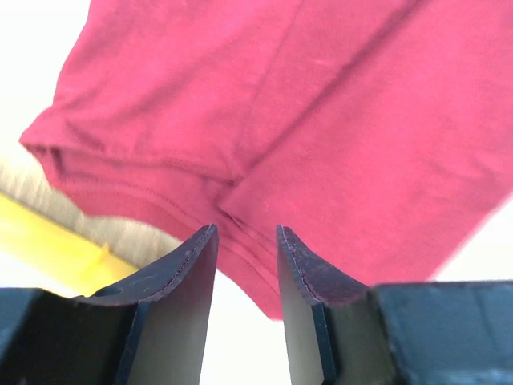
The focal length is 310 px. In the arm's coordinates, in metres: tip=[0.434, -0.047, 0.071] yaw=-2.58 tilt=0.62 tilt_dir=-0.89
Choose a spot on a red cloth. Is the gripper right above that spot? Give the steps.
Red cloth: at (349, 123)
Where the gripper would land: (255, 202)
Gap right in the picture ≈ 0.055 m
Gap up in the picture ≈ 0.047 m
Picture right, in the arm's axes = (cos(yaw), sin(yaw)) = (cos(-2.58), sin(-2.58)) = (-0.846, -0.533)
Picture up, in the arm's axes = (-sin(yaw), cos(yaw)) = (0.533, -0.846)
Move = gap right × picture right + gap up × picture up = 0.055 × (-0.846, -0.533) + 0.047 × (0.533, -0.846) = (-0.021, -0.069) m
New position = tip + move = (0.434, -0.047) + (-0.021, -0.069) = (0.413, -0.116) m
Length of the move = √((-0.021)² + (-0.069)²) = 0.072 m
Lined up (within 0.02 m)? 0.072 ≥ 0.02, so no
